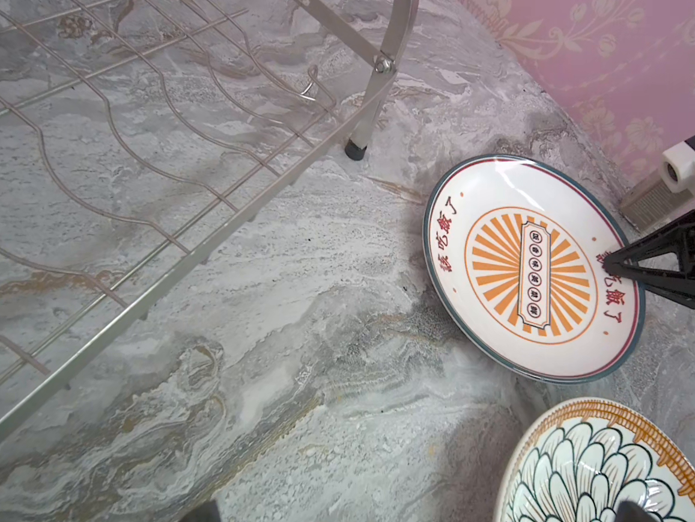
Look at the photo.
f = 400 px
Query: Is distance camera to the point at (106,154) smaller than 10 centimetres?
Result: Nope
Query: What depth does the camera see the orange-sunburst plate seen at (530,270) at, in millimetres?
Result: 336
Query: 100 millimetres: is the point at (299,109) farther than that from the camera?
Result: Yep
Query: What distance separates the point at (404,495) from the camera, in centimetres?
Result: 22.4
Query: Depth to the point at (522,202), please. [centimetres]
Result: 37.1
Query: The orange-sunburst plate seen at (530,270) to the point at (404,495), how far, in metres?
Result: 0.208
